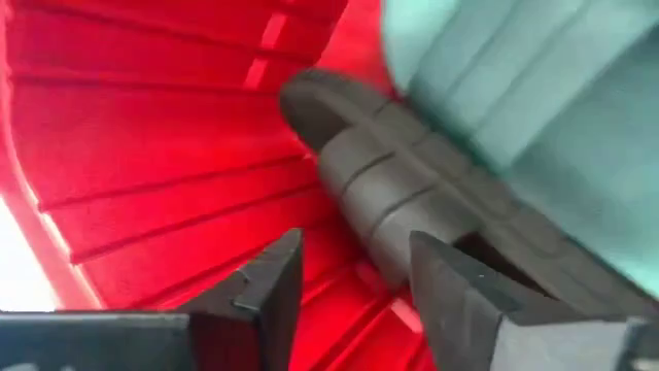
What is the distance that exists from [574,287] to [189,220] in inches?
5.55

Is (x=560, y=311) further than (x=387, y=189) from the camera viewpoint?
No

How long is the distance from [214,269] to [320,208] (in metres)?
0.068

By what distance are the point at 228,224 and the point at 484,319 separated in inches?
4.16

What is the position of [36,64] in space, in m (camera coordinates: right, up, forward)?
(-0.093, 0.039, 0.103)

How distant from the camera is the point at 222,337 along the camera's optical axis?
0.043 meters

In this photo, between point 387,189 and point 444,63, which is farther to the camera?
point 444,63

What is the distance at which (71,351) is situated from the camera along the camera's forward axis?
35 millimetres

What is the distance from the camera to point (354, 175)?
0.437 feet

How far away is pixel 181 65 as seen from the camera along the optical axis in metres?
0.139

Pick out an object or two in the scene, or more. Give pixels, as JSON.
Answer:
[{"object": "green slide", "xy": [535, 113]}]

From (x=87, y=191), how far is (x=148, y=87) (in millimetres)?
48

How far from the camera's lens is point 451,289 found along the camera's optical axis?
0.253 ft

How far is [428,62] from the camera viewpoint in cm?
16.9

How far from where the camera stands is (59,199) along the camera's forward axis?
10.8cm

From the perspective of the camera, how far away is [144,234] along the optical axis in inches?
4.74

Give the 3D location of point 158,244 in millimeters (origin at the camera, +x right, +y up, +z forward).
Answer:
(-63, -20, 120)

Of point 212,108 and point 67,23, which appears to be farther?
point 212,108
